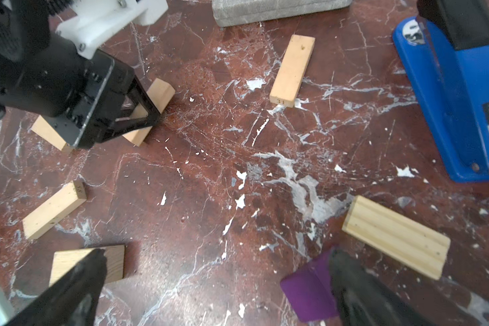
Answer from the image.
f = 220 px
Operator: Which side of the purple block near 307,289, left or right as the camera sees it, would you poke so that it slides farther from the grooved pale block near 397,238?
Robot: right
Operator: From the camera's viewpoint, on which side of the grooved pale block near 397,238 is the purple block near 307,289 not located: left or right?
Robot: right
